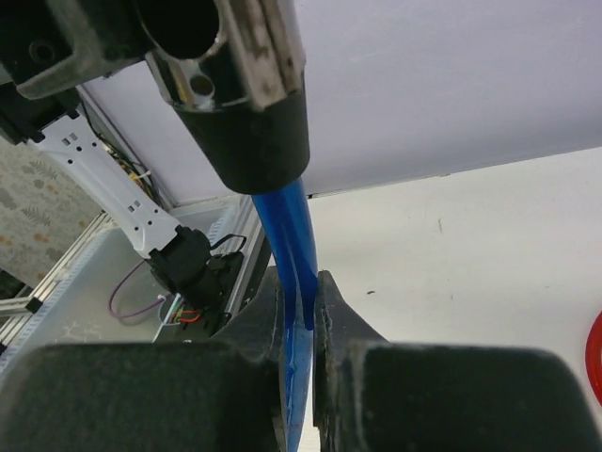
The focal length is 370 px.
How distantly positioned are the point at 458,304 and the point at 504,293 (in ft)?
0.180

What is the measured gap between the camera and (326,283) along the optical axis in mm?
120

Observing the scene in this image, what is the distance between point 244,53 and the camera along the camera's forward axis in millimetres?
60

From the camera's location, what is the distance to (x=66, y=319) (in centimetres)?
72.2

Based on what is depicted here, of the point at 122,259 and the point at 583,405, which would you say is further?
the point at 122,259

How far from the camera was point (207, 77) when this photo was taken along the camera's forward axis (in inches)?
2.43

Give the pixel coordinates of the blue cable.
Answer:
(293, 245)

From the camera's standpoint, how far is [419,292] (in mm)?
484

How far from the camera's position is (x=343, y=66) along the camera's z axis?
0.612m

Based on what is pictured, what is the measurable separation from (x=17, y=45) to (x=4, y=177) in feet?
7.725

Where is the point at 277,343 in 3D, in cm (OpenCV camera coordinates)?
(-0.6, 2.5, 8.3)

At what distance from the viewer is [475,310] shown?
0.438 m

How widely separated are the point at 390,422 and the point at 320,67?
65.5cm

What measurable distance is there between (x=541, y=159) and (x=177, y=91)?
656mm

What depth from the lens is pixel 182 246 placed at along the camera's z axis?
0.519m

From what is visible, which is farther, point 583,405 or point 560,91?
point 560,91

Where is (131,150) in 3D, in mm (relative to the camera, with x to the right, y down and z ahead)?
(-381, -176, 806)

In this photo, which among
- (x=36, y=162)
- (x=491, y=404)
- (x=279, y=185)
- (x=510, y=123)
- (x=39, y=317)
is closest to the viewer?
(x=491, y=404)
